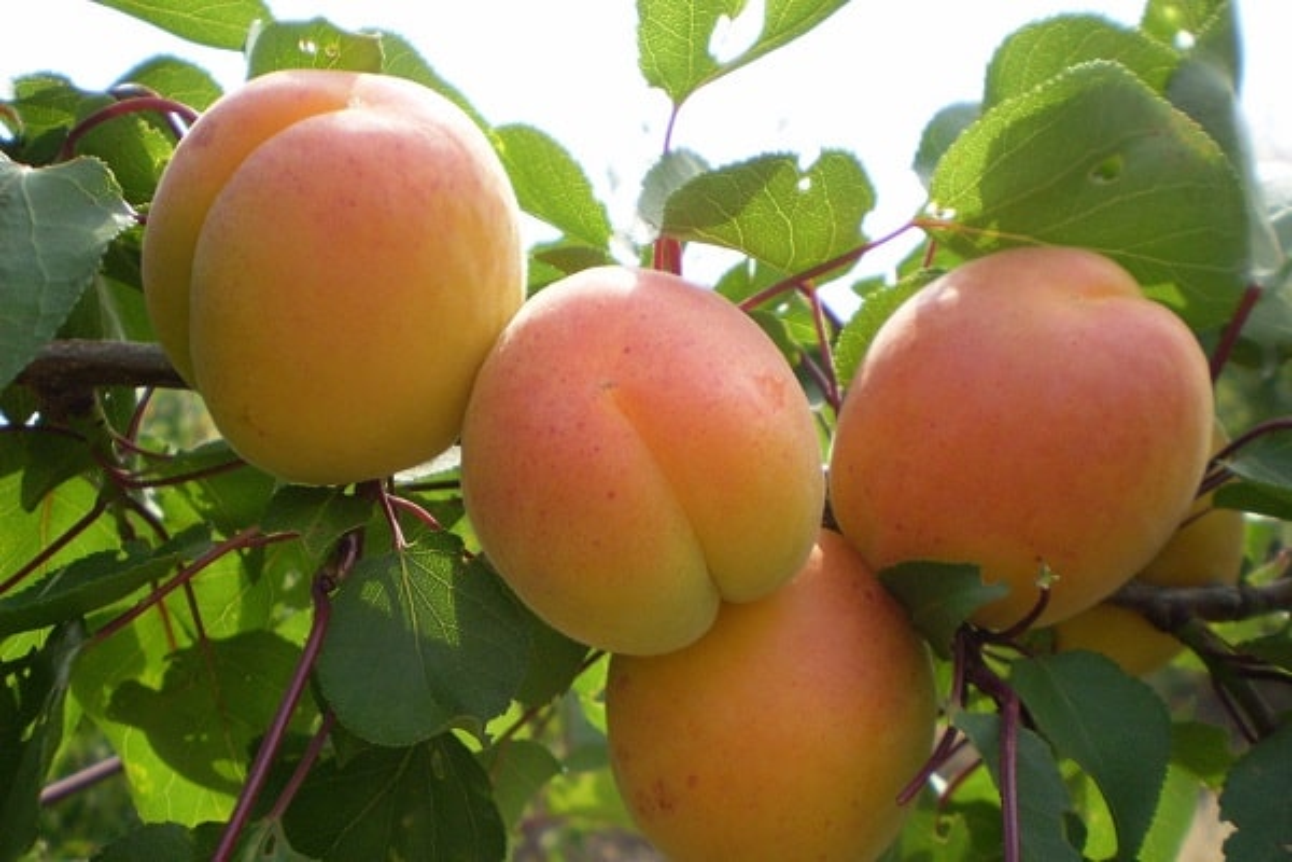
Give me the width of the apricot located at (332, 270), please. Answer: roughly 0.051 m
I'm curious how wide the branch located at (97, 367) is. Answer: roughly 0.006 m
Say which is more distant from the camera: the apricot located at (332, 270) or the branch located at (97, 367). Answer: the branch
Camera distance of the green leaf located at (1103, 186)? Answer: roughly 0.266 m
